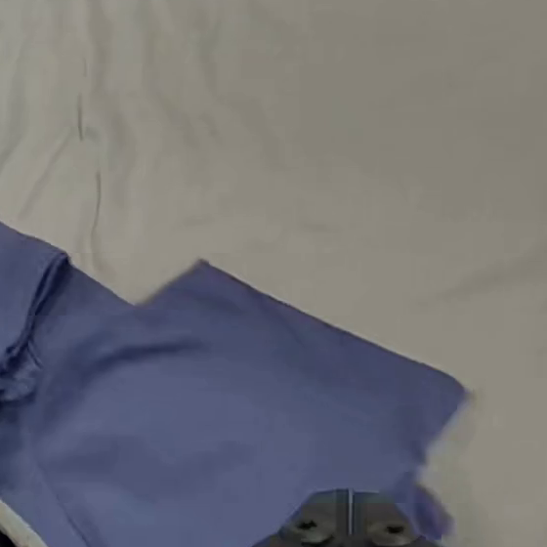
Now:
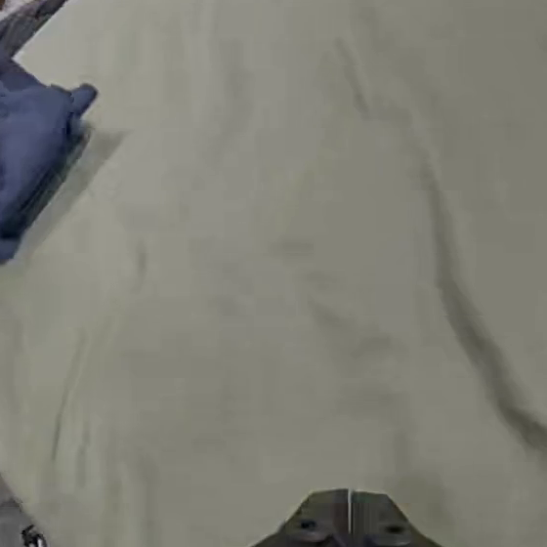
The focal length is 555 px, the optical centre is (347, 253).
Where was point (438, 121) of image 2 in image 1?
[116, 139]
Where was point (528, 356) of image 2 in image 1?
[122, 264]
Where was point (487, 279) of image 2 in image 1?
[113, 227]
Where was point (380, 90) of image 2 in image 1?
[94, 119]
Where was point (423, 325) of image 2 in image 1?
[79, 253]
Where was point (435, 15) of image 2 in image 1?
[140, 67]
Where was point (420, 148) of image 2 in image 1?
[102, 156]
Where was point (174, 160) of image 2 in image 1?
out of view
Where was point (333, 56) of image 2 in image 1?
[77, 95]
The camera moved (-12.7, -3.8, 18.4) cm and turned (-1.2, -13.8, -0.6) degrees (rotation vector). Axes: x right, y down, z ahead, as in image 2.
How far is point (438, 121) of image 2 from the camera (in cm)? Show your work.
In image 1: (116, 139)
Lens distortion: too large to triangulate
Estimated depth ~ 27.1 cm
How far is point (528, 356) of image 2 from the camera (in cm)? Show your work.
In image 1: (122, 264)
Lens distortion: too large to triangulate
Estimated depth ~ 19.1 cm
